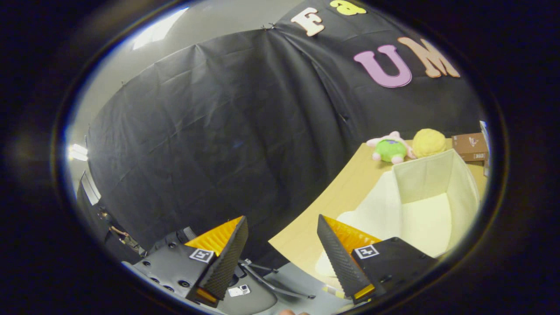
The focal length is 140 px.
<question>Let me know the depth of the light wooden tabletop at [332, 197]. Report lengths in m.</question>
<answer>0.529 m.</answer>
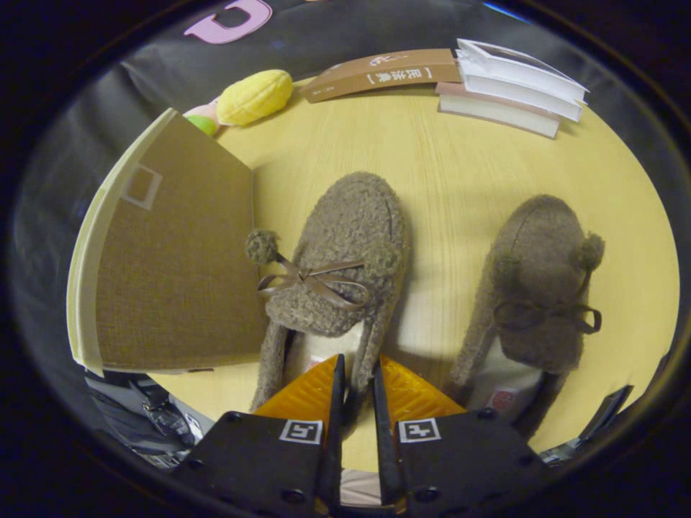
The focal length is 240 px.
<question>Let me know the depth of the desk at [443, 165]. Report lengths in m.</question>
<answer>0.206 m.</answer>
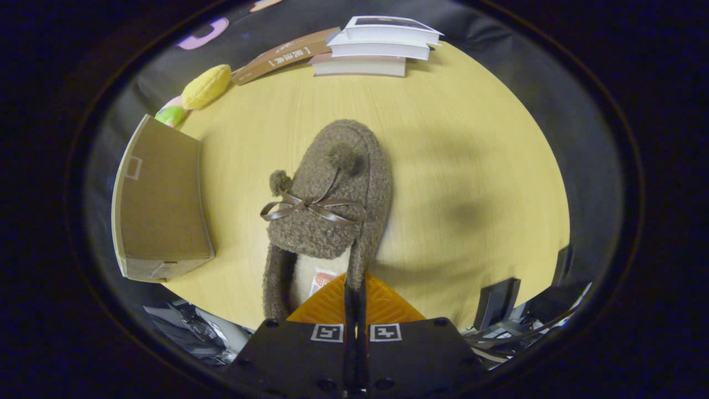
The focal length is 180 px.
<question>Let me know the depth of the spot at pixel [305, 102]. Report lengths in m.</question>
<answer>0.227 m.</answer>
